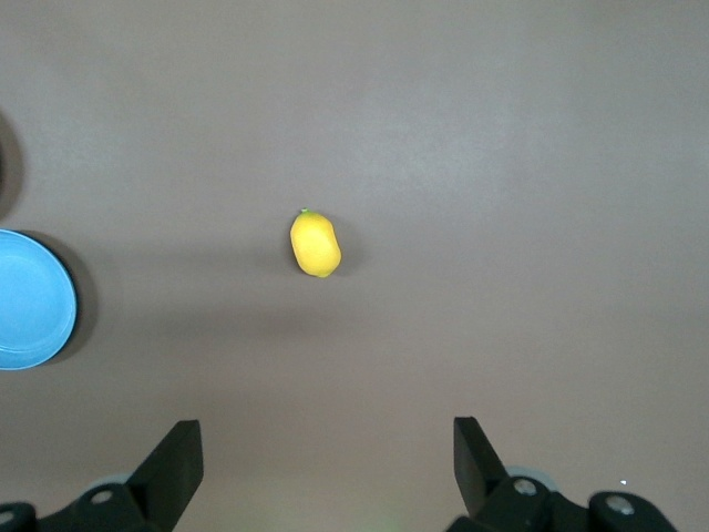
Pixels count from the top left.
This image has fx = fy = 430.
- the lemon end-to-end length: 9.2 cm
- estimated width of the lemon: 5.4 cm
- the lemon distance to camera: 53.1 cm
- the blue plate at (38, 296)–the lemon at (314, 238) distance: 40.2 cm
